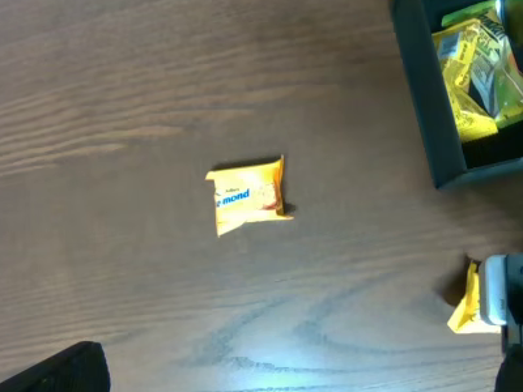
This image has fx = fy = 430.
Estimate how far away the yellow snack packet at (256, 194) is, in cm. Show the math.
Actual span ≈ 6.1 cm
Edge pixels: (215, 203), (280, 190)
Span in pixels = √((280 − 215)² + (203 − 190)²) = 66 px
Distance = focal length × actual span / span in pixels = 430 × 6.1 / 66 = 39.7 cm
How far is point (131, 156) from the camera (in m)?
0.423
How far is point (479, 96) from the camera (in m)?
0.375
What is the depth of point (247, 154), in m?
0.412
